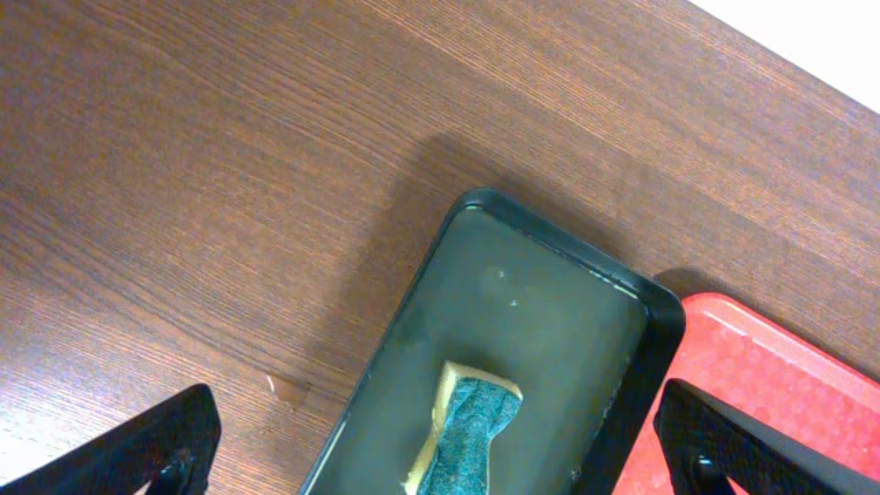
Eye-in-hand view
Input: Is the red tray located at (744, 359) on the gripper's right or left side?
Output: right
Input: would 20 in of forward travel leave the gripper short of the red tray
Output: nope
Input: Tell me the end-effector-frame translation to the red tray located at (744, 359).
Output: 9.8 in right, 6.6 in down, 8.4 in forward
